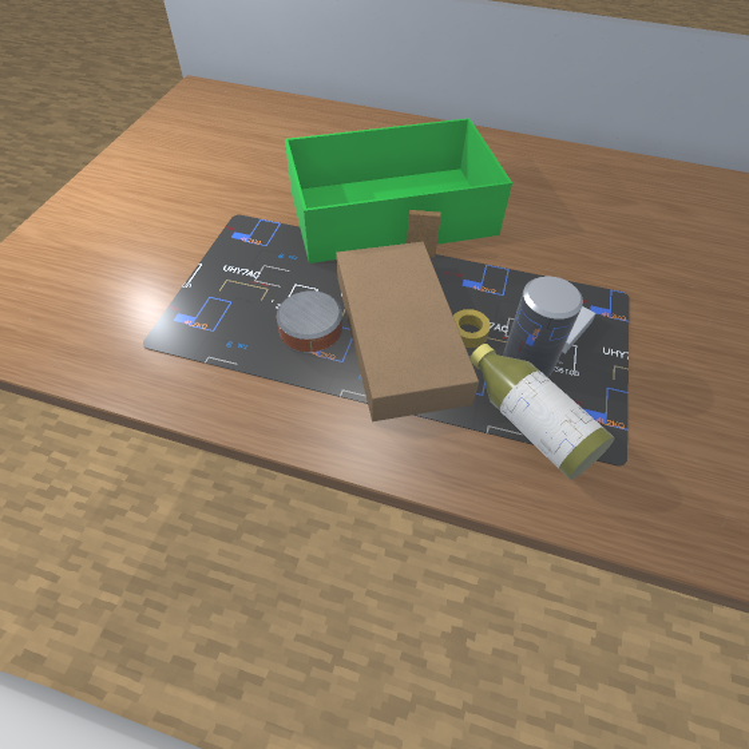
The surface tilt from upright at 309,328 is 88 deg.
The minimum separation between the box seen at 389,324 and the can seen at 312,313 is 0.9 cm.
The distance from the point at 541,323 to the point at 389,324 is 18.0 cm.
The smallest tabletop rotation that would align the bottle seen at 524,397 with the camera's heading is 37 deg.
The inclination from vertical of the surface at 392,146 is 0 deg.
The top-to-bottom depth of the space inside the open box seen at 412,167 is 8.9 cm.
